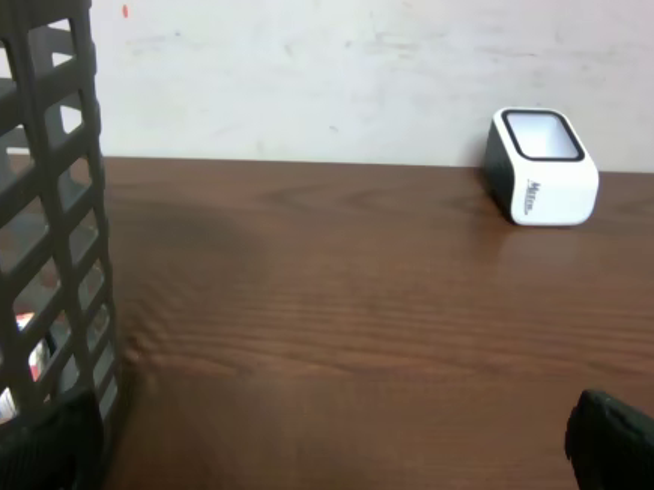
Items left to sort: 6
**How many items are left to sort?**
There are 6 items left to sort.

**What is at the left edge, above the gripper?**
It is a dark grey plastic basket with diamond-shaped holes.

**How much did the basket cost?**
Can't tell from the photo.

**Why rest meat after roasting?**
Resting lets the juices settle so the meat stays moist when cut.

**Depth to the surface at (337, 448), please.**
26.7 cm

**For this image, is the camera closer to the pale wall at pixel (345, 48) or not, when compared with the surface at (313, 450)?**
no

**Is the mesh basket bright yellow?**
No, it's dark grey.

